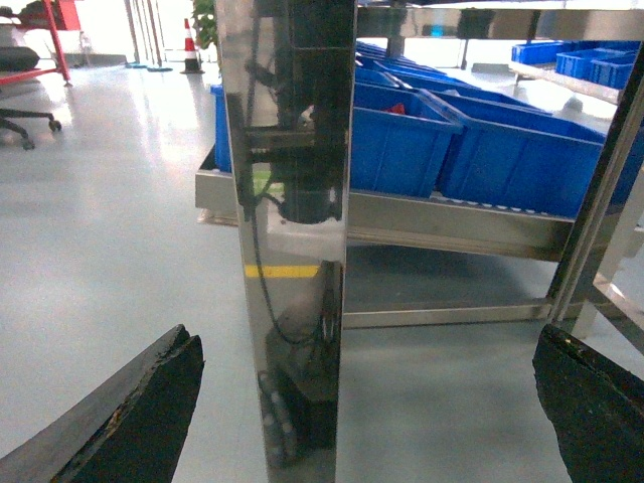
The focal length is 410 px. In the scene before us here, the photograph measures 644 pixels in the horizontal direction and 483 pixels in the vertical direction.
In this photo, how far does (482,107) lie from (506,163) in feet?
1.132

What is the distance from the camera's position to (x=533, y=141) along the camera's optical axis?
82.7 centimetres

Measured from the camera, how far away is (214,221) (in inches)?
32.76

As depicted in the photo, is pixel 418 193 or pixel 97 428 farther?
pixel 418 193

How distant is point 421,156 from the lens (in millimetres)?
820

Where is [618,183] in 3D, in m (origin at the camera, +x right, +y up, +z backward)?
(0.521, 0.122, -0.720)

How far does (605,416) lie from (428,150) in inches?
30.98

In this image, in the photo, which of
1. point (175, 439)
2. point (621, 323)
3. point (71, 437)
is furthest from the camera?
point (621, 323)

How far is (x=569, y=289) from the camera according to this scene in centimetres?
87.2

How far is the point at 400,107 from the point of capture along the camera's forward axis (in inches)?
41.33

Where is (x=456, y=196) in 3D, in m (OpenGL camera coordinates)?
(0.279, 0.120, -0.884)

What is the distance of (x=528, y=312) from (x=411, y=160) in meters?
0.475

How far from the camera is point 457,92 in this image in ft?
4.730

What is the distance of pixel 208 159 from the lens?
82.6 cm

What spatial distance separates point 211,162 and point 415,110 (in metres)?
0.538

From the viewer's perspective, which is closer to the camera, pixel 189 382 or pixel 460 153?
pixel 189 382

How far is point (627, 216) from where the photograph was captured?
72.6 cm

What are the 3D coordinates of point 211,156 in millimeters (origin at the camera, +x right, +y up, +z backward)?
(-244, 198, -844)

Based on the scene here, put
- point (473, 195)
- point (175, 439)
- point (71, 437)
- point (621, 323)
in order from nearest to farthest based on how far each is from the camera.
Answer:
point (71, 437) → point (175, 439) → point (621, 323) → point (473, 195)

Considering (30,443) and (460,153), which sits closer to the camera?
(30,443)

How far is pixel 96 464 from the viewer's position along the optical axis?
63 millimetres

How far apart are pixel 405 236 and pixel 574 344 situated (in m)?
0.779
